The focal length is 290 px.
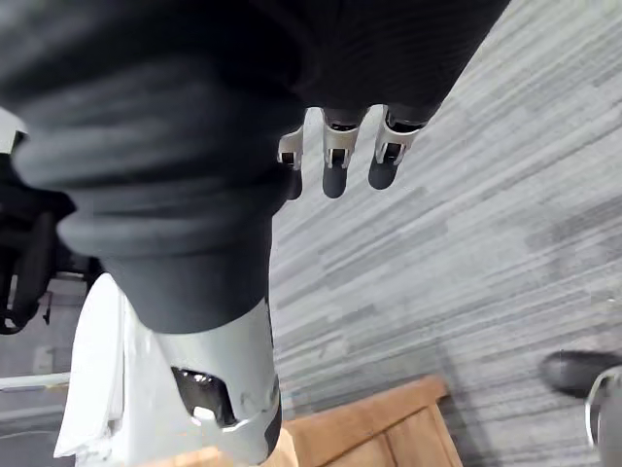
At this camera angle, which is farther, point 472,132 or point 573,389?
point 472,132

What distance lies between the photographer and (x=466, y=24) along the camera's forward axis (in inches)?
2.26

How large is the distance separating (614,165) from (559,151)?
8.6cm

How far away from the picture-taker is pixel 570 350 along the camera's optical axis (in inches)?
18.81

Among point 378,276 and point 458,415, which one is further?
point 378,276

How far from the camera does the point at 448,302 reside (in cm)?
61.1

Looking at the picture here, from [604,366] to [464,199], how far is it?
36.4cm

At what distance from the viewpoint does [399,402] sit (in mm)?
467

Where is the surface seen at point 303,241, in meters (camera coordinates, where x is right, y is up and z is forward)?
(0.001, 0.005, 0.919)

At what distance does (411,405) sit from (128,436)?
1.926ft

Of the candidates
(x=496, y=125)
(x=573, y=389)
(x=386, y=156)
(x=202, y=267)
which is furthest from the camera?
(x=496, y=125)

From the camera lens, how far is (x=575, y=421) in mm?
457

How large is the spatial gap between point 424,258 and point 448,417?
1.059ft

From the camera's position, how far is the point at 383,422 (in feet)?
1.333

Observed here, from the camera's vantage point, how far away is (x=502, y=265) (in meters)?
0.562

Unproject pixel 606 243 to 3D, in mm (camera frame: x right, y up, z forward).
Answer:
(500, -1, 473)

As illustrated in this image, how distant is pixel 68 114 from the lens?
4.0 centimetres

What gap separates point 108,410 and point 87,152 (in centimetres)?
79.9

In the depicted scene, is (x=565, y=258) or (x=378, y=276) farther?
(x=378, y=276)

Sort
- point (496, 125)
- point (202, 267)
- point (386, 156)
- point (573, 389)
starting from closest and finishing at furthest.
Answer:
point (202, 267) → point (386, 156) → point (573, 389) → point (496, 125)

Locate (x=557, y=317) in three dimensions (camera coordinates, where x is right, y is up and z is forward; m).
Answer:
(0.435, -0.128, 0.497)

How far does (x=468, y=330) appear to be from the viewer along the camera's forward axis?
57.7 cm

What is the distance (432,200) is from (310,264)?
15.07 inches
